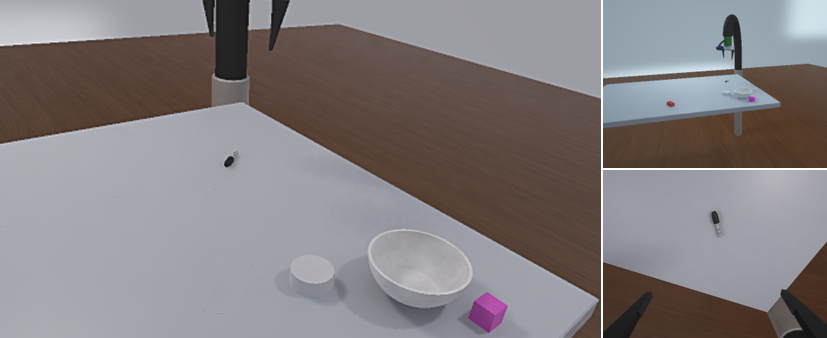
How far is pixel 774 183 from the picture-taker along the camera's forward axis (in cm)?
24.7

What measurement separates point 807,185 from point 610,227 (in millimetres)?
380

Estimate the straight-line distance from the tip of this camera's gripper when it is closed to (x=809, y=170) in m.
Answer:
0.274

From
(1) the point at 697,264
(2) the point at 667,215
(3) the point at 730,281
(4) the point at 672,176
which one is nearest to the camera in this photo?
(4) the point at 672,176

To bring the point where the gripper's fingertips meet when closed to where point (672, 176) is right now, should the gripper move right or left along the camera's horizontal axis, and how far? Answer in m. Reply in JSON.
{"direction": "left", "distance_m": 0.074}

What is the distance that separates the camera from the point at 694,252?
11.90 inches

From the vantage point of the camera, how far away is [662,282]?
129.1cm

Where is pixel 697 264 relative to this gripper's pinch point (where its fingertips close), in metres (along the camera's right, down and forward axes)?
(-0.041, -0.006, 0.212)

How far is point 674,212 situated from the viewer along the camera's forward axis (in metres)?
0.263

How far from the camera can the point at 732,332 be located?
166.0 cm

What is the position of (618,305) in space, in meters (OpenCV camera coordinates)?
(-0.974, 0.518, 1.399)

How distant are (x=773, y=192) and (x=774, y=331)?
6.129 ft

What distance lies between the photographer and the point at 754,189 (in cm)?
25.0

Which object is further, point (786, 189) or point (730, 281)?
point (730, 281)

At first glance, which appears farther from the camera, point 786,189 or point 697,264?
point 697,264

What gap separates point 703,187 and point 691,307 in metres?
1.399

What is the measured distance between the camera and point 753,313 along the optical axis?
5.002 ft

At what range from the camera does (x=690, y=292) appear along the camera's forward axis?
4.462 feet

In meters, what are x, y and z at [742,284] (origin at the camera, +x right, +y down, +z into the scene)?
(0.070, 0.076, 0.347)

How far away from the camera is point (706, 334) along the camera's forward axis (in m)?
1.664

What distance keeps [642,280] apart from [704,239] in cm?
121.0

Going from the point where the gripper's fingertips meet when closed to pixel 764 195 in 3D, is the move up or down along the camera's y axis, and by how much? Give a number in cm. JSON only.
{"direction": "up", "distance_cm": 13.7}

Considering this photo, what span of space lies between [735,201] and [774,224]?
0.093 metres

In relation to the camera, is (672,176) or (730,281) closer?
(672,176)

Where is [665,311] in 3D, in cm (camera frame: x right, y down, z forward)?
(-51.8, 60.3, 146.0)

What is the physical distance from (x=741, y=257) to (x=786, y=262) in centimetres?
10.6

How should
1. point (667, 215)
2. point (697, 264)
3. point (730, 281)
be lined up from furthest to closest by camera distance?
1. point (730, 281)
2. point (697, 264)
3. point (667, 215)
